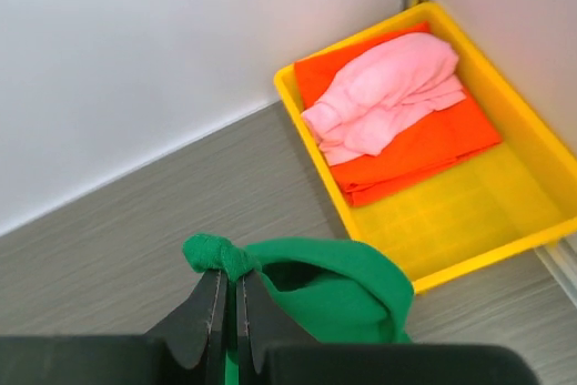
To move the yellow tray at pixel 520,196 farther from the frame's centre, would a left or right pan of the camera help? left
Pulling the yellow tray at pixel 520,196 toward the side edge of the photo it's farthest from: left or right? left
